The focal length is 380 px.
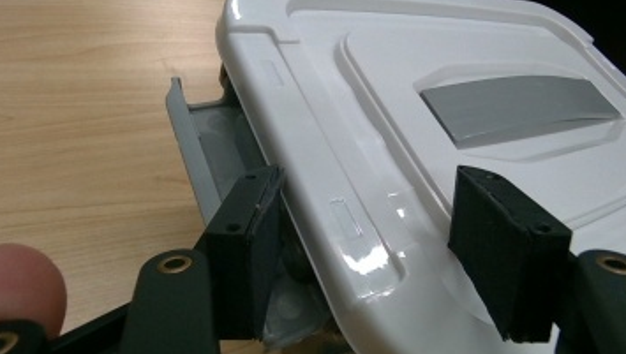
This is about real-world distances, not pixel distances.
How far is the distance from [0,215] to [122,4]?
199 mm

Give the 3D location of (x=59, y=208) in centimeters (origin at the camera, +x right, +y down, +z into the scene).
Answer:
(-13.2, 1.7, 20.6)

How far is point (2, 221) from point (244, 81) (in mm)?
157

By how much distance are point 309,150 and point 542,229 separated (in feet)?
0.199

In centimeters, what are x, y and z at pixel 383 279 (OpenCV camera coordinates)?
(1.7, 2.4, 8.9)

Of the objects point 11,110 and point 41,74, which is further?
point 41,74

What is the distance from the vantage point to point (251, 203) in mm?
81

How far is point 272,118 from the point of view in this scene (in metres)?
0.111

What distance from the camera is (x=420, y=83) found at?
176 millimetres

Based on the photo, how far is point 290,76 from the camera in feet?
0.435

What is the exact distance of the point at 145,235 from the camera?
0.211m

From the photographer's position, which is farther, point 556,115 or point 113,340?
point 556,115

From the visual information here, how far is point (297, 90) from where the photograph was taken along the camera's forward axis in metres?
0.129

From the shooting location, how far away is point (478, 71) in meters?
0.197

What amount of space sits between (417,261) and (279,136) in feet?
0.162

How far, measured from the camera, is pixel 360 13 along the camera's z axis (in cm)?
19.5

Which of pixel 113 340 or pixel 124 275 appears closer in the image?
pixel 113 340

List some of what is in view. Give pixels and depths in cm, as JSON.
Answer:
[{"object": "lid", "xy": [420, 140], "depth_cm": 14.1}]
